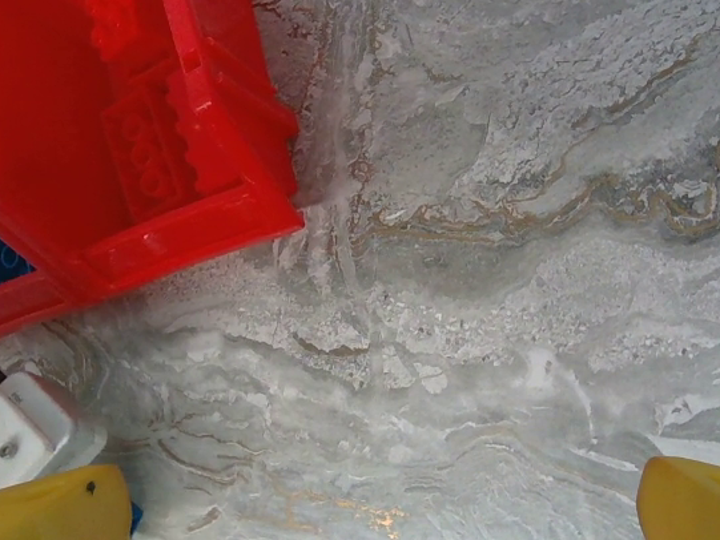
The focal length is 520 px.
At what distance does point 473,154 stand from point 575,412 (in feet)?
0.387

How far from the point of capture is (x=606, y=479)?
0.201 meters

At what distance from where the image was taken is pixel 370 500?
23.8 centimetres

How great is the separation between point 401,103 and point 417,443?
0.157m

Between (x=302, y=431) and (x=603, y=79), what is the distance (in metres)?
0.207

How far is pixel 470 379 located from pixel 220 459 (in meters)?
0.140

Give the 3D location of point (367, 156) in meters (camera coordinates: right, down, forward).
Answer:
(0.004, -0.054, 0.249)

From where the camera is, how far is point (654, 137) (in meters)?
0.202

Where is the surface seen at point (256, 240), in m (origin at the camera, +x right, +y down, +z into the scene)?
(-0.047, -0.013, 0.238)

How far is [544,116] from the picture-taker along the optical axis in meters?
0.219

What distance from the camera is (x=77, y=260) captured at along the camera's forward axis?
0.248 meters

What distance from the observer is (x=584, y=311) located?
0.208 m

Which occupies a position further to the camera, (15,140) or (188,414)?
(188,414)

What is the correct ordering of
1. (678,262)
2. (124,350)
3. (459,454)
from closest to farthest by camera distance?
(678,262) → (459,454) → (124,350)

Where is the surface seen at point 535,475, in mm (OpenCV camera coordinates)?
(74, 86, 211)

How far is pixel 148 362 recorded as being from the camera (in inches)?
11.49

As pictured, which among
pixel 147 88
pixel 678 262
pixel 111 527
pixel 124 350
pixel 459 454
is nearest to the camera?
pixel 111 527

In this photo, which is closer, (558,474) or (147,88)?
(558,474)

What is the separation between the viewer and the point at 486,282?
0.735 feet

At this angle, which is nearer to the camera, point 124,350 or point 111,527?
point 111,527

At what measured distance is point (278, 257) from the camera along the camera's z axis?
0.866ft

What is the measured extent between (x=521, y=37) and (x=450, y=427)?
172mm

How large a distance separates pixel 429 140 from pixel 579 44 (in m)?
0.073
